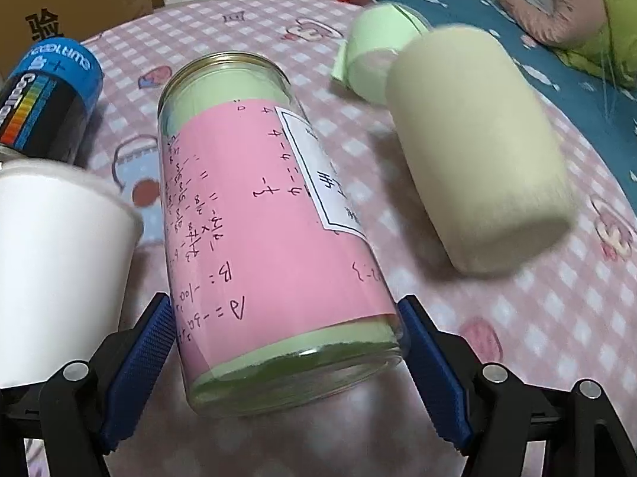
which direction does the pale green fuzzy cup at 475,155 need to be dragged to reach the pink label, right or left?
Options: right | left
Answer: left
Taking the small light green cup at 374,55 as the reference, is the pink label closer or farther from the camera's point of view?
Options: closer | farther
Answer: closer
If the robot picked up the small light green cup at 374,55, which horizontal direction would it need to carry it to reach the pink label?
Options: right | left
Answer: left
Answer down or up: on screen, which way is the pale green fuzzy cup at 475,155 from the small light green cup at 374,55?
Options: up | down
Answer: down
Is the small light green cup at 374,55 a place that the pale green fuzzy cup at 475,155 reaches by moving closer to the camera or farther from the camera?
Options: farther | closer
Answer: farther
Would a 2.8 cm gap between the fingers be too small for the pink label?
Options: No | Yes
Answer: Yes
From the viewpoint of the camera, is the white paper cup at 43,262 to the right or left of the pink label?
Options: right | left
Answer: left
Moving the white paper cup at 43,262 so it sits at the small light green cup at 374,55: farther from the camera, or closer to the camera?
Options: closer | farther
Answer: farther
